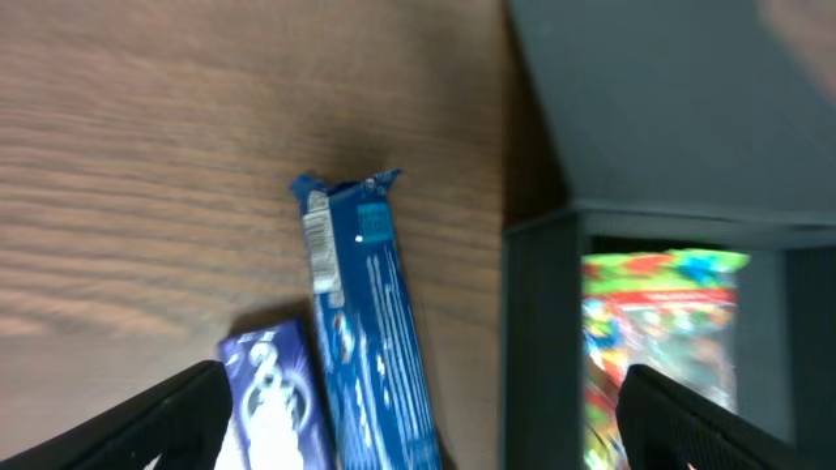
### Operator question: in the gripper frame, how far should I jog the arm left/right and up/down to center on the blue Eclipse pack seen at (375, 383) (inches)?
left: 0.8in, then down: 2.7in

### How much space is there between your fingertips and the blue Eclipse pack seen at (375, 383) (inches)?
3.9in

